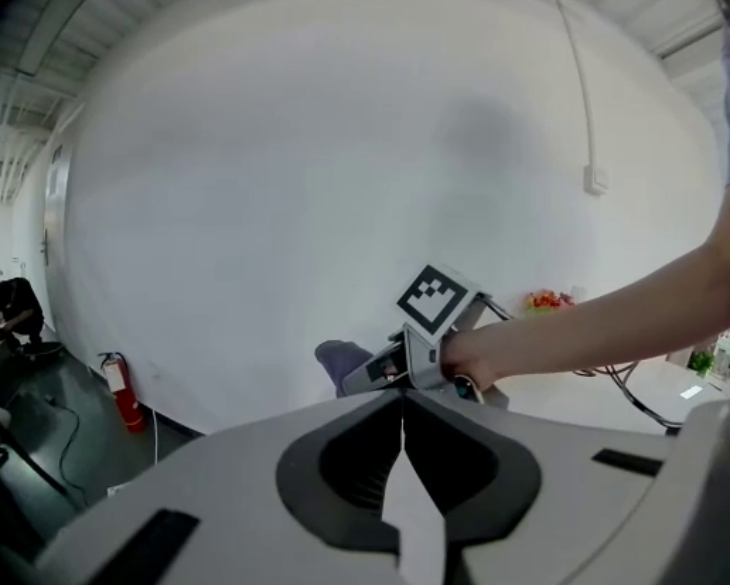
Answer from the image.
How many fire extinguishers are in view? Just one
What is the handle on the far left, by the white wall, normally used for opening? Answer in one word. Door
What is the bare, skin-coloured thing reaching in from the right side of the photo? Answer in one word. Arm
Let me know the depth of point <207, 201>. Give it in inches. Tell me briefly. Around 24.2 in.
How far does the camera sit from point <483, 346>, in inches? Tell me briefly. Looks like 6.8 in.
Can you measure the spot at <340, 363> to point <555, 292>, in inches? Tell me briefly. They're about 27.1 in apart.
Looking at this photo, is the spot at <340, 363> or point <442, 300> farther from where the picture was taken? Tell me briefly. The spot at <340, 363>, I'd say.
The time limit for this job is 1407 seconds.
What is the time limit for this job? 1407 seconds
